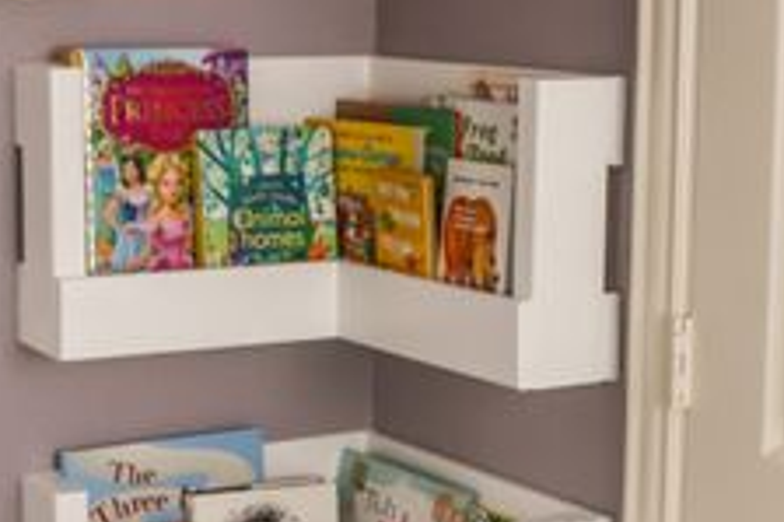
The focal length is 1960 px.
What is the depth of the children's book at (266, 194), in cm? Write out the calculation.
Edges: (266, 122), (266, 266)
Physical size ≈ 16.8 cm
Apparent size = 266 - 122 = 144 px
Depth = focal length · physical size / apparent size = 1960 · 16.8 / 144 = 228.7 cm
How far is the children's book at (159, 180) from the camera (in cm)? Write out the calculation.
Edges: (159, 48), (159, 275)
Physical size ≈ 25.4 cm
Apparent size = 275 - 48 = 227 px
Depth = focal length · physical size / apparent size = 1960 · 25.4 / 227 = 219.3 cm
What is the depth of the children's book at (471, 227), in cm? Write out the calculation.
Edges: (480, 161), (474, 291)
Physical size ≈ 14.1 cm
Apparent size = √((480 - 474)² + (291 - 161)²) = 130 px
Depth = focal length · physical size / apparent size = 1960 · 14.1 / 130 = 212.6 cm
